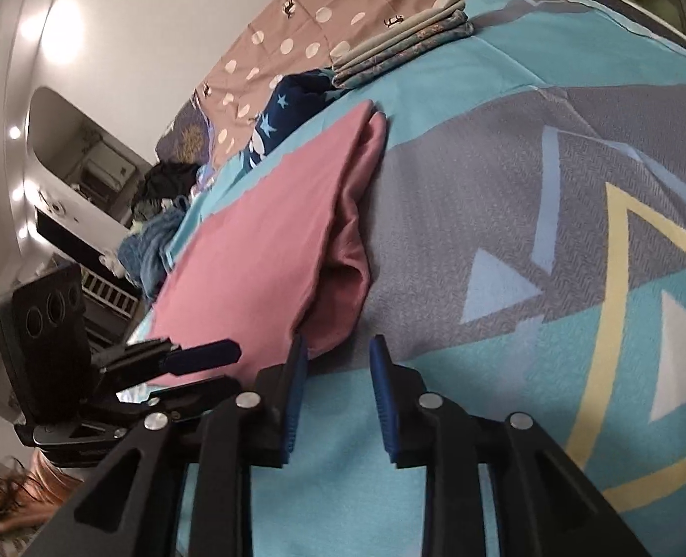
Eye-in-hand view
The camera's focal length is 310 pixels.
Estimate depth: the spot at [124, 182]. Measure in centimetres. 328.5cm
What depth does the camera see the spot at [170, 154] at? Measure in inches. 58.1in
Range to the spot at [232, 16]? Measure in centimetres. 95.7cm
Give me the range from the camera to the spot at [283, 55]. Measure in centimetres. 96.9cm
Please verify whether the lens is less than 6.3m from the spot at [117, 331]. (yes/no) yes
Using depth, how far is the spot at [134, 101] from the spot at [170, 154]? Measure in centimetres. 52.9cm
